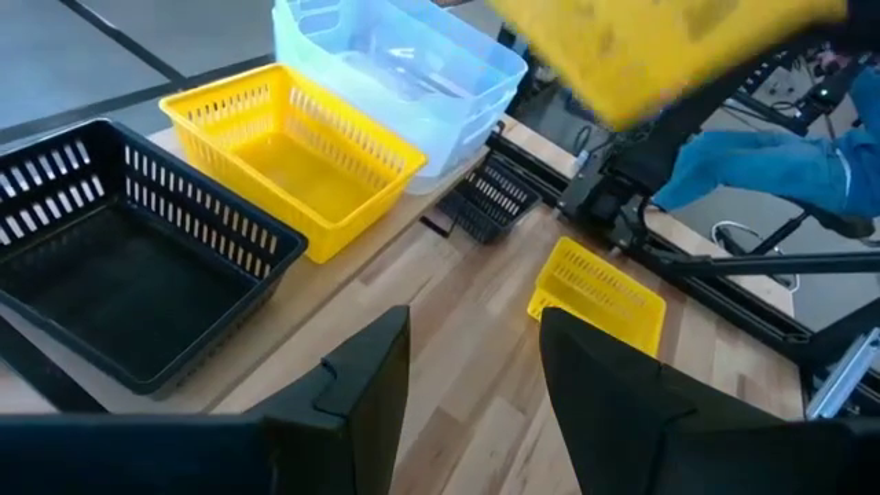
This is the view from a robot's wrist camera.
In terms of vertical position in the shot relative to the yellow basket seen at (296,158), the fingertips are further down.
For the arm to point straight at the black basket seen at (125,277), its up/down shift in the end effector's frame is 50 mm down.
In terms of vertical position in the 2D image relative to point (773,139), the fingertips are further down.
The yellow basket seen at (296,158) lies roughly 322 mm from the fingertips.
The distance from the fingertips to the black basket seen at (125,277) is 256 mm.
